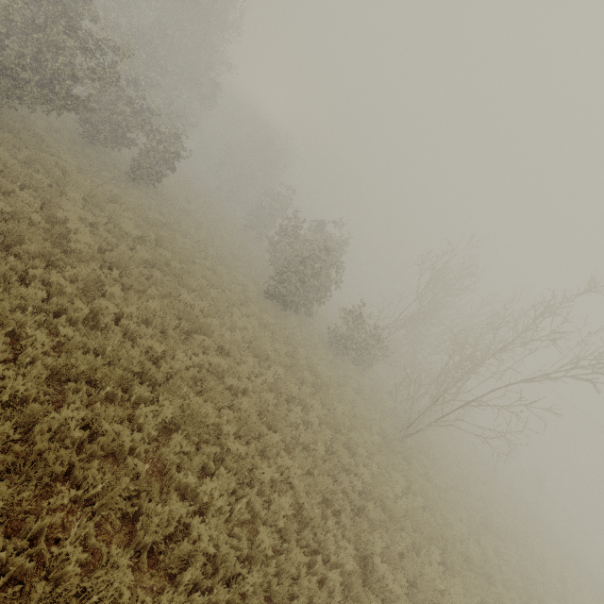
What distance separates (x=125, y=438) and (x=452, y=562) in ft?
34.4

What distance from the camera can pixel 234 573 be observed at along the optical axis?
477 cm

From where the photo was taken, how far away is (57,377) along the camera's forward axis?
17.5 feet

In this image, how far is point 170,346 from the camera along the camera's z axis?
7551 mm

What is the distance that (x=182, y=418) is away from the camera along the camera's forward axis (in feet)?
20.8

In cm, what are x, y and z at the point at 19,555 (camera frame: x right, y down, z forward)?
(-320, 287, 342)

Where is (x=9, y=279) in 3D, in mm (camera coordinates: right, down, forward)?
(-5743, -436, 5938)

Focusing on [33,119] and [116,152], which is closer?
[33,119]

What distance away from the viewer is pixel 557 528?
2816 cm

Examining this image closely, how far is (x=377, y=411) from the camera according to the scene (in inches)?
651

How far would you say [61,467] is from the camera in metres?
3.92

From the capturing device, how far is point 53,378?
5336mm

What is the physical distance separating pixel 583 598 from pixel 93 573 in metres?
25.5

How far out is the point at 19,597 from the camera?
295 centimetres

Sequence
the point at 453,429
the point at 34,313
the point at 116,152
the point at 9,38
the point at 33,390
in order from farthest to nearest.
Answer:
the point at 453,429
the point at 116,152
the point at 9,38
the point at 34,313
the point at 33,390

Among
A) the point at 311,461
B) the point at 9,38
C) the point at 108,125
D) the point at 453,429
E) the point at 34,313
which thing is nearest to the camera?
the point at 34,313

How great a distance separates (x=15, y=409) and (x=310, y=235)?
71.3 ft

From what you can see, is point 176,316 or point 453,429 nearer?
point 176,316

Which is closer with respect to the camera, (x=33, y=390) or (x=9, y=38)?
(x=33, y=390)

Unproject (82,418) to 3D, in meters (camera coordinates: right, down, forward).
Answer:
(-3.66, 1.94, 5.04)

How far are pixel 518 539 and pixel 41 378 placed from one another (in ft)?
75.9

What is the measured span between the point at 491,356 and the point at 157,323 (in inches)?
564

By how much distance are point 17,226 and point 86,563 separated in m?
8.03
